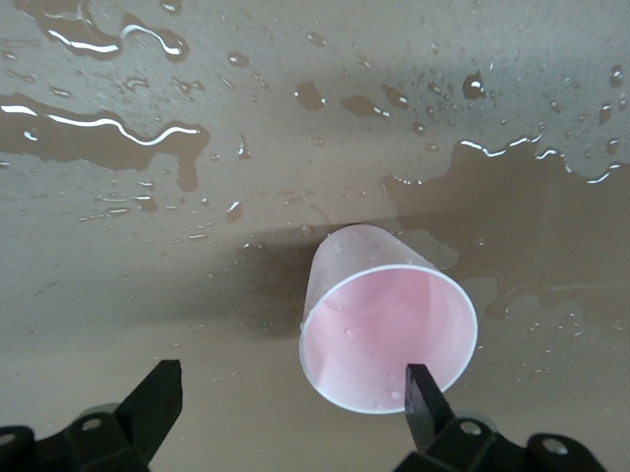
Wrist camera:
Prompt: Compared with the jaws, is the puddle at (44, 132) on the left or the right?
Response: In the photo, the puddle at (44, 132) is found to the left of the gripper.

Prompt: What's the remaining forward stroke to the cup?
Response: In the pointing direction, the distance still to close between the jaws and the cup is 6.9 centimetres.

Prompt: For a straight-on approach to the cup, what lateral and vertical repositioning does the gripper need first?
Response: To line the gripper up with the cup, it should move 5.0 centimetres to the right and 1.2 centimetres up.

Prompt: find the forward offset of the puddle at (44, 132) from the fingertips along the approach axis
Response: The fingertips would draw level with the puddle at (44, 132) after a forward move of 4.7 centimetres.

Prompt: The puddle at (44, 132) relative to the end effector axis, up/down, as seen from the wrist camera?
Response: Measured in the wrist cam image, the puddle at (44, 132)'s vertical distance from the end effector's aim line is 11.6 centimetres up.

